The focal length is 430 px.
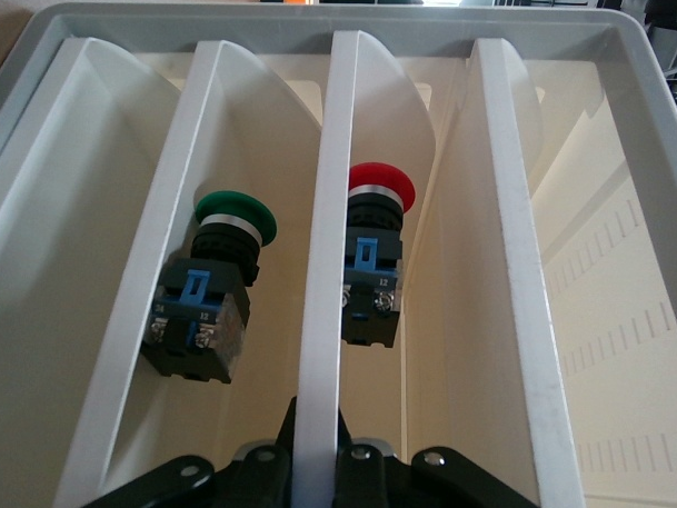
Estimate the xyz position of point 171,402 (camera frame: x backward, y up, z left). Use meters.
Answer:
(-0.174, -0.061, 0.068)

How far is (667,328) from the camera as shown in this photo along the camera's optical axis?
0.16m

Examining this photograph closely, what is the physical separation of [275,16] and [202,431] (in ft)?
0.65

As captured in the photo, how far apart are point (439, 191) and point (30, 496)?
0.24m

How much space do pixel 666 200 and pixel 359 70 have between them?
0.14 m

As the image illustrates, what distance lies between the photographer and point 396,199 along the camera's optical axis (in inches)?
7.59

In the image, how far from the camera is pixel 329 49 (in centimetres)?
21.4

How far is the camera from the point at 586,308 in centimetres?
21.4

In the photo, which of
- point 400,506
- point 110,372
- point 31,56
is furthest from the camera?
point 31,56

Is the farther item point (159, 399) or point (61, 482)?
point (159, 399)

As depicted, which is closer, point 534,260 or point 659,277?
point 534,260

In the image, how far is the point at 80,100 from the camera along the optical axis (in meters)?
0.21

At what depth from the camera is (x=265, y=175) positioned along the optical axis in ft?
0.86

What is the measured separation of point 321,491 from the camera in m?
0.12

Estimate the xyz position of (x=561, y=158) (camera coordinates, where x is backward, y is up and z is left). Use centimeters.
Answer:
(-24.4, 5.5, -12.8)

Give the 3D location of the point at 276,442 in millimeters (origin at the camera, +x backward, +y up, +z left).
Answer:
(-128, -57, 19)

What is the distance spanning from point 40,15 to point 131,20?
4.3 cm

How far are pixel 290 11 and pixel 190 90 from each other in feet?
0.20

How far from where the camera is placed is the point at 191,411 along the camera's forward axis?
0.19m

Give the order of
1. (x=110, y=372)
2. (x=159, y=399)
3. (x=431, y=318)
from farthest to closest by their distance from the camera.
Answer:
(x=431, y=318) > (x=159, y=399) > (x=110, y=372)

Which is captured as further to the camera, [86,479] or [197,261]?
[197,261]

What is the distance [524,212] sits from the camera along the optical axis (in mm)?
154

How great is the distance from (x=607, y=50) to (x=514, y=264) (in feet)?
0.44
